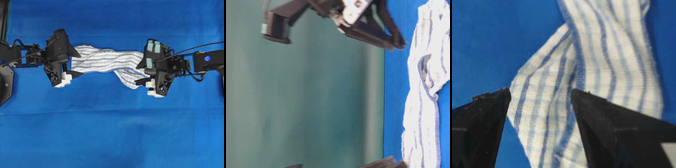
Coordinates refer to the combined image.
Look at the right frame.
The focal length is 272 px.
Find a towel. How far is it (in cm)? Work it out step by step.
Pixel: (592, 63)
Opposite edges: (515, 76), (658, 76)
Size in pixels = 658 - 515 = 143 px
Actual size: about 12.4 cm
Distance from the camera = focal length * actual size / size in pixels = 272 * 12.4 / 143 = 23.6 cm
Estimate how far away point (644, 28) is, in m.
0.234
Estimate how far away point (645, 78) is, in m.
0.229
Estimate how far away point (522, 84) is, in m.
0.241
